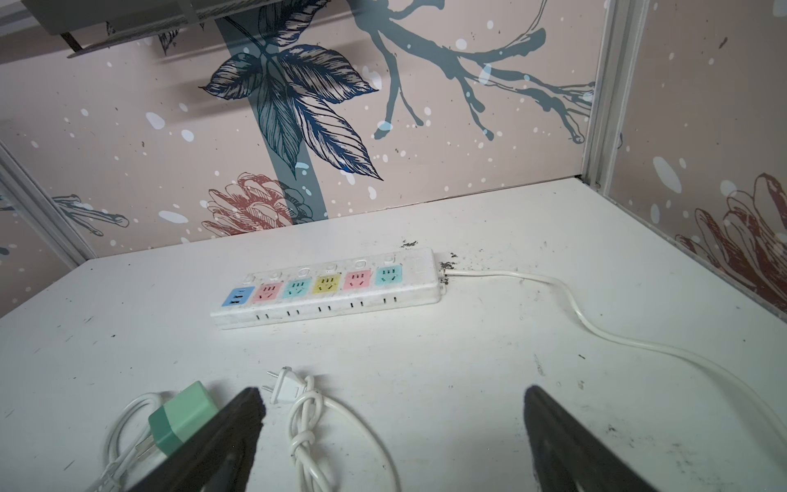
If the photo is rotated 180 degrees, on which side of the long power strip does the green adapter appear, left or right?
right
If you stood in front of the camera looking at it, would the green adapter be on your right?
yes
